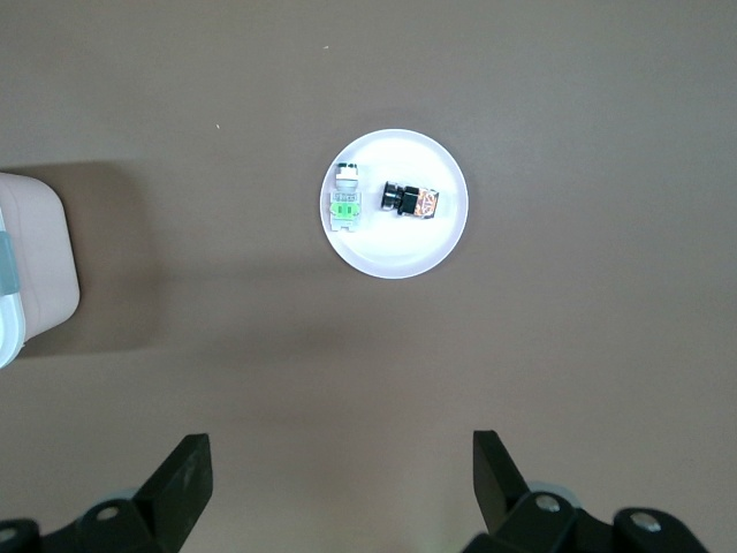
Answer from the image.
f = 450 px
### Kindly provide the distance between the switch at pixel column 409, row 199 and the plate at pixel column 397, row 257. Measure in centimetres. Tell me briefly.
7.7 centimetres or so.

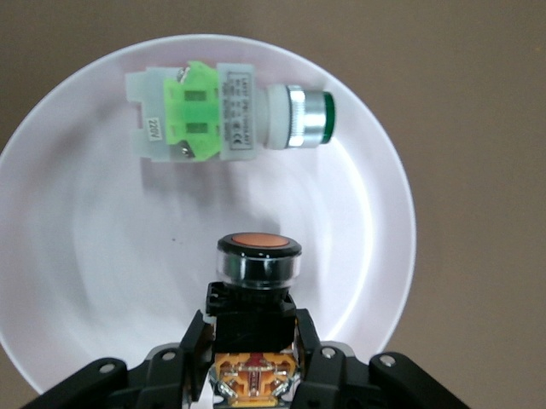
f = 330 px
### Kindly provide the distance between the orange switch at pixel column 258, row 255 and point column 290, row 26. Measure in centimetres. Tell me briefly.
11.0 centimetres or so.

